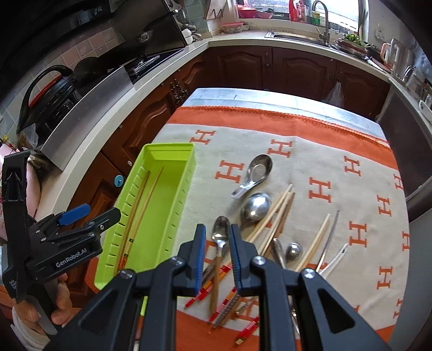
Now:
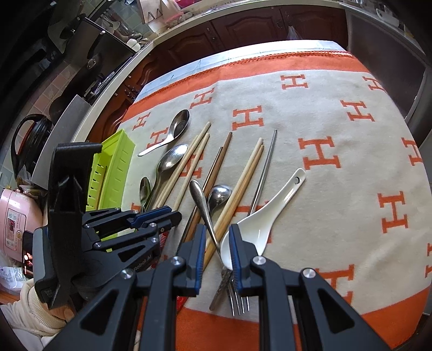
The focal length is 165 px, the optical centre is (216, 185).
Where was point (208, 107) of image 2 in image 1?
[288, 163]
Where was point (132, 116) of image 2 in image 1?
[186, 123]
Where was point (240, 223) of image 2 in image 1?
hidden
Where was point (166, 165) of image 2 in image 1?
[251, 213]
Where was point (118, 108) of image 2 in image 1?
[159, 101]
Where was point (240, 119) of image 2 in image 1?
[315, 189]
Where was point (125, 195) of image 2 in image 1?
[185, 221]
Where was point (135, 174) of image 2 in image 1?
[201, 202]
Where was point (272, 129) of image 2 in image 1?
[336, 208]
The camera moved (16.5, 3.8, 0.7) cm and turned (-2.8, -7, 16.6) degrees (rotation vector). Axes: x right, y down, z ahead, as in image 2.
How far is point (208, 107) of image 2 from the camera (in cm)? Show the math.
In image 1: (288, 163)
Lens distortion: too large to triangulate
Depth by eye ≈ 26.8 cm
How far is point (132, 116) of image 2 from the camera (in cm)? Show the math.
In image 1: (186, 123)
Lens distortion: too large to triangulate
Depth by eye ≈ 39.9 cm
